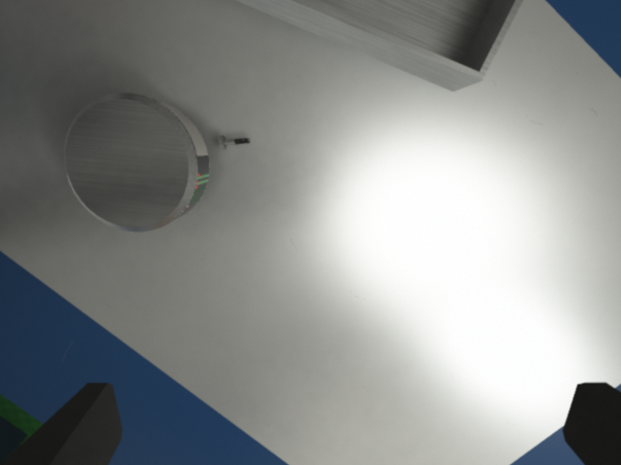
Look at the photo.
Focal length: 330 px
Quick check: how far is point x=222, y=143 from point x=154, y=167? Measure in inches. 2 inches
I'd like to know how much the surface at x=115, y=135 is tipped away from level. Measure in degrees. 0 degrees
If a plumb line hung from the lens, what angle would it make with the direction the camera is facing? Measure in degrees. 14 degrees
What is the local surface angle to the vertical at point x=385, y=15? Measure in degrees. 90 degrees
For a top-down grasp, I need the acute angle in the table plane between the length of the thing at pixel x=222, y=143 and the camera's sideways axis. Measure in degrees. 3 degrees
